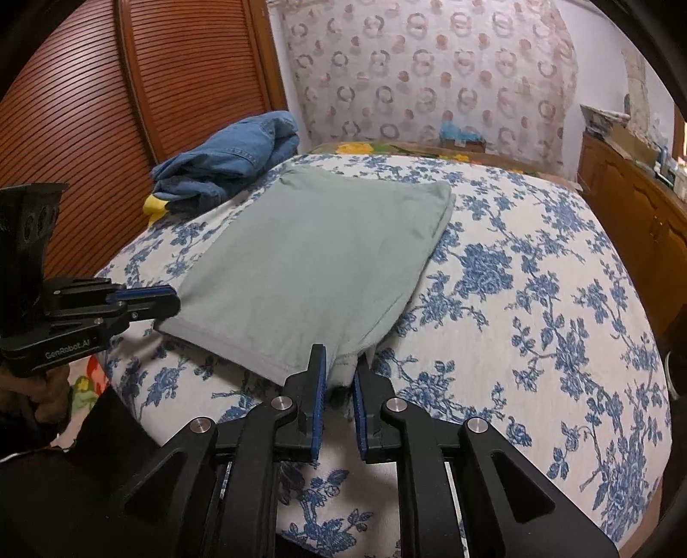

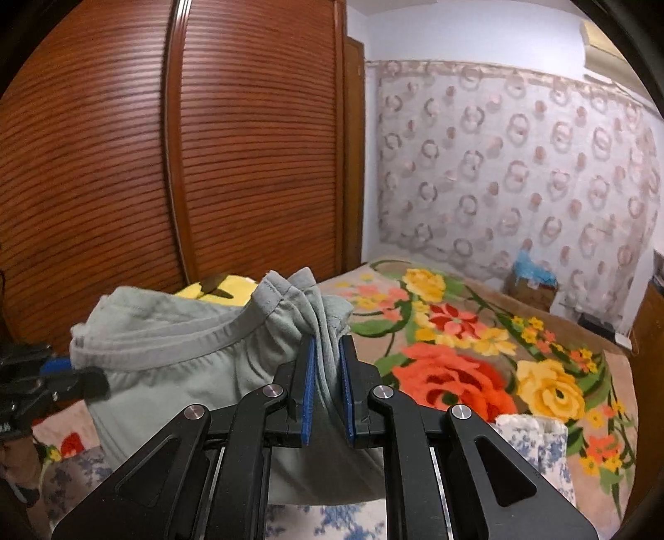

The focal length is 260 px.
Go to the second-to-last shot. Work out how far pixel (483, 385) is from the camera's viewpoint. Approx. 12.5 cm
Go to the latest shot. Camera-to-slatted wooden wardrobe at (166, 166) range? Approx. 58.7 cm
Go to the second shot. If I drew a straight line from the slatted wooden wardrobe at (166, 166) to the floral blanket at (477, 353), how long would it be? Approx. 113.1 cm
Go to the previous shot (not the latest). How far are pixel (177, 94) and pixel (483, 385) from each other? Approx. 118.9 cm
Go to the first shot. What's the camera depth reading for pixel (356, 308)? Approx. 14.7 cm
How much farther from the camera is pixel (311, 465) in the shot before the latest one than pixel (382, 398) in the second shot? 3.3 cm
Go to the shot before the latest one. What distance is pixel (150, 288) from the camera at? Approx. 16.8 cm
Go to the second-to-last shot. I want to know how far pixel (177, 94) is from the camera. Approx. 68.1 cm
